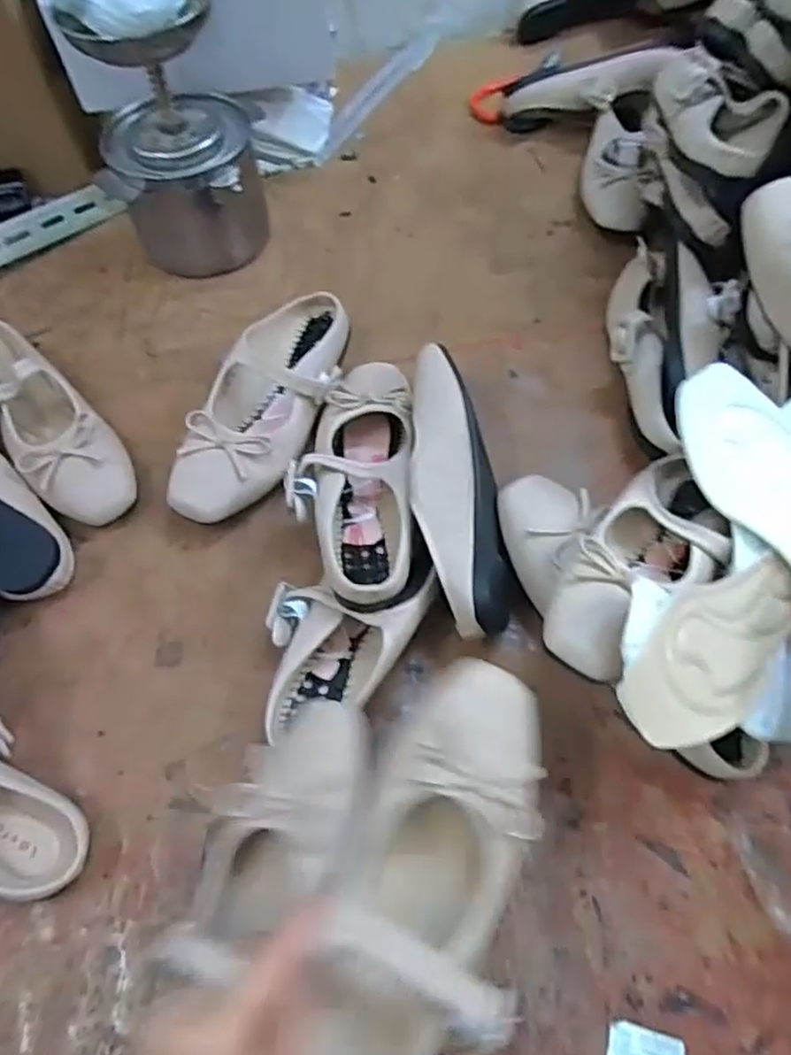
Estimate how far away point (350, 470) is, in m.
0.494
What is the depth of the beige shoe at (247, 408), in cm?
57.8
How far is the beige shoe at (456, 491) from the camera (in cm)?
51.4
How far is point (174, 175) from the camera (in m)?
0.601
